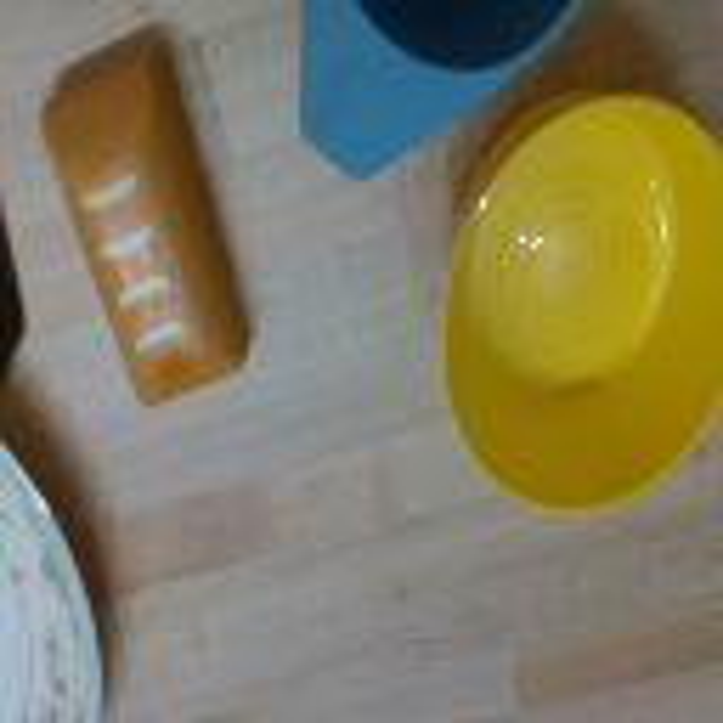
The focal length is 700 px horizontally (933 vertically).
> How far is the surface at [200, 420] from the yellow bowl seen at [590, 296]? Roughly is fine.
About 0.17 meters.
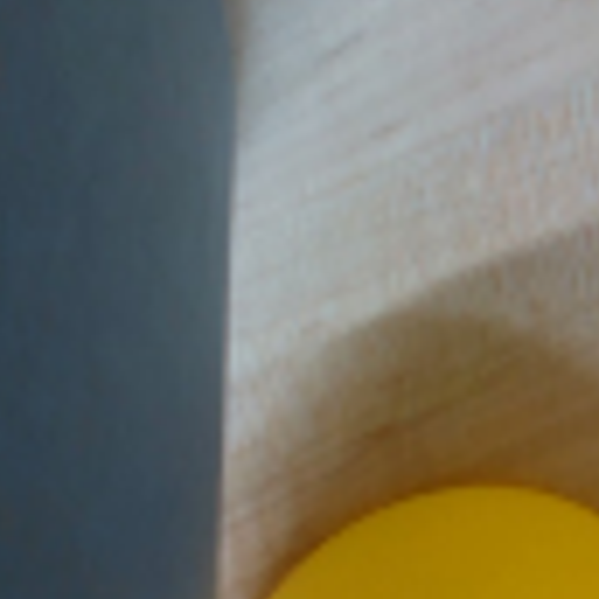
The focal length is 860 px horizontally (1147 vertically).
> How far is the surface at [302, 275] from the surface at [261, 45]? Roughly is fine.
About 0.03 meters.
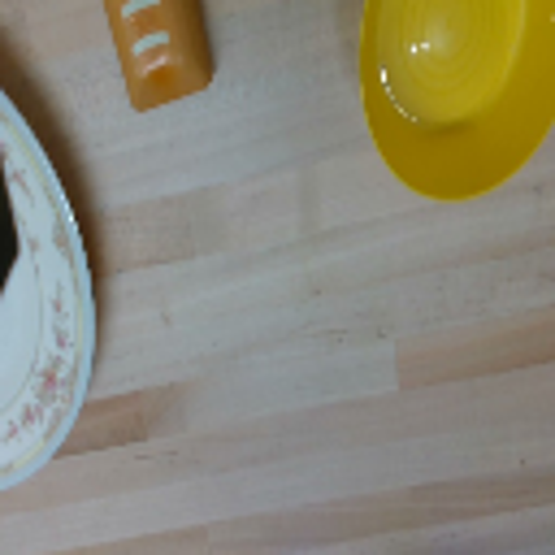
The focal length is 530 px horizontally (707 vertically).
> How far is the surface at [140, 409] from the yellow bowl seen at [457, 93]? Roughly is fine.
About 0.26 meters.
